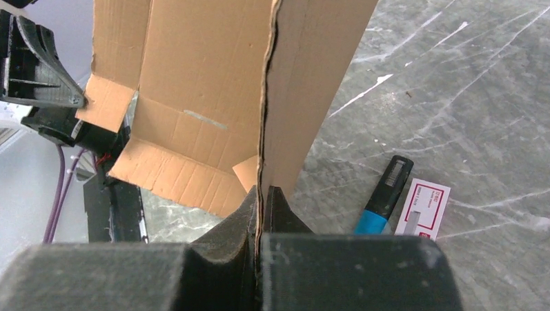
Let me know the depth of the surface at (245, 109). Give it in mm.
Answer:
369
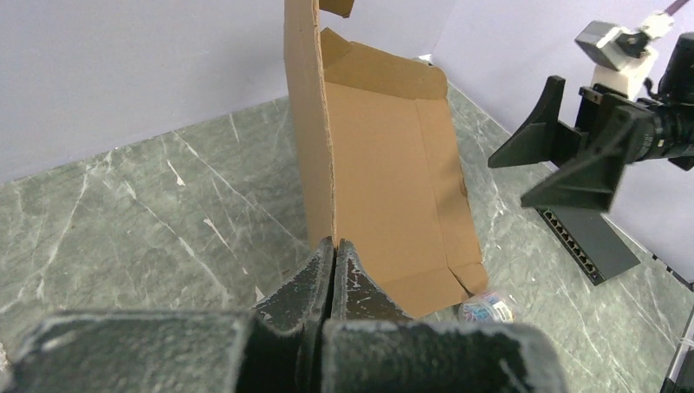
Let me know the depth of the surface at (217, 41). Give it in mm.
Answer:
511
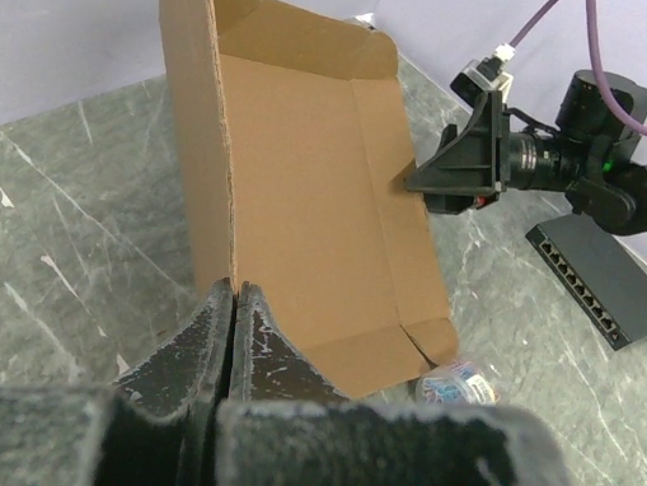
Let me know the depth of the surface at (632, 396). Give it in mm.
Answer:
603
